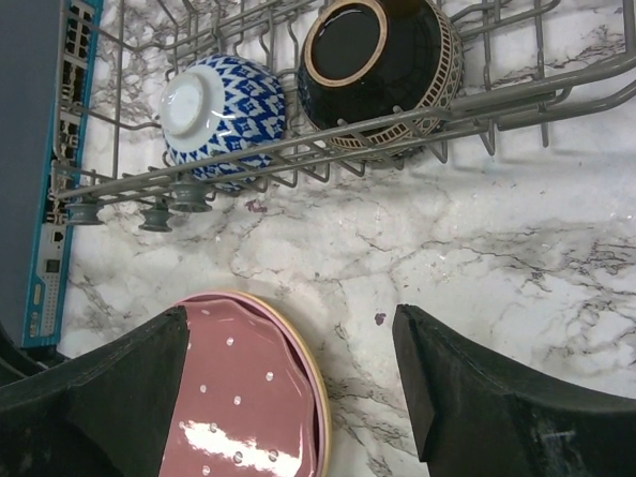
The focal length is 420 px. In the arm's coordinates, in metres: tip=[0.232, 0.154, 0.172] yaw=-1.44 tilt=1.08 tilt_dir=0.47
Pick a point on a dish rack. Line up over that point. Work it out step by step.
Dish rack: at (535, 102)
Where the gripper would land: (429, 310)
Error right in the picture ~ 0.077 m
Error up in the picture ~ 0.088 m
Picture right, in the arm's axes = (cos(yaw), sin(yaw)) = (cos(-1.44), sin(-1.44)) = (0.130, -0.991)
Picture up, in the arm's axes = (-sin(yaw), cos(yaw)) = (0.991, 0.130)
Move = error right * picture right + error up * picture up = 0.077 * (0.130, -0.991) + 0.088 * (0.991, 0.130) = (0.097, -0.065) m
Target = tip + move = (0.232, 0.154) + (0.097, -0.065) = (0.329, 0.089) m
Distance to move = sqrt(0.097**2 + (-0.065)**2) = 0.117 m
Lined up before moving (within 0.02 m)? 0.117 >= 0.02, so no
